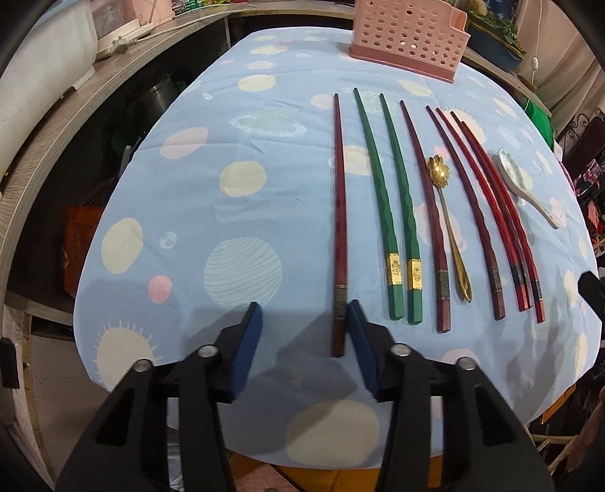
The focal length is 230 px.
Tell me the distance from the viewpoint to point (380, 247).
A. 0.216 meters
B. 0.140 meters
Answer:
B.
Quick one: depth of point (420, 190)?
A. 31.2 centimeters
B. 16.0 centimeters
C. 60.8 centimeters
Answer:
B.
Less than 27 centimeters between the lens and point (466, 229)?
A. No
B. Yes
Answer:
B.
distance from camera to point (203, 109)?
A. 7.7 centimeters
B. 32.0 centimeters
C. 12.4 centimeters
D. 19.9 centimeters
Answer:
D.
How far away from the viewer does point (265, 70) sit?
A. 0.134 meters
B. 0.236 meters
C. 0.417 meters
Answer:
B.
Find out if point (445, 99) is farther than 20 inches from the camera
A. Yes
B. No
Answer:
B.
